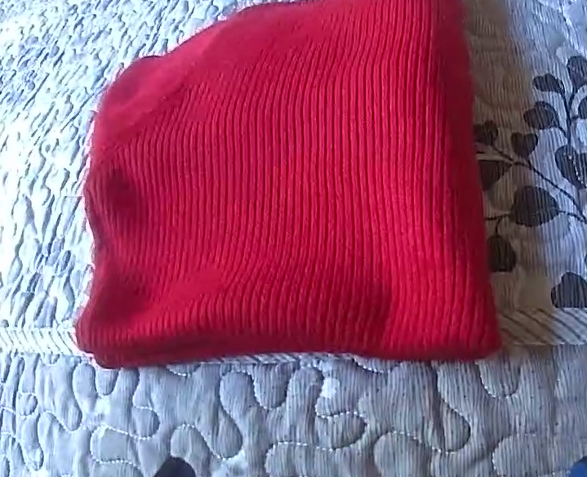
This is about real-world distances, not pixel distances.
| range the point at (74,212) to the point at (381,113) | 236mm. |
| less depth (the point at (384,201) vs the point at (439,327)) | The point at (439,327). |
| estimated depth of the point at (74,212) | 347mm. |
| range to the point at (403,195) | 207mm. |
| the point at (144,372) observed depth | 254mm. |
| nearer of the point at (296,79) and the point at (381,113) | The point at (381,113). |
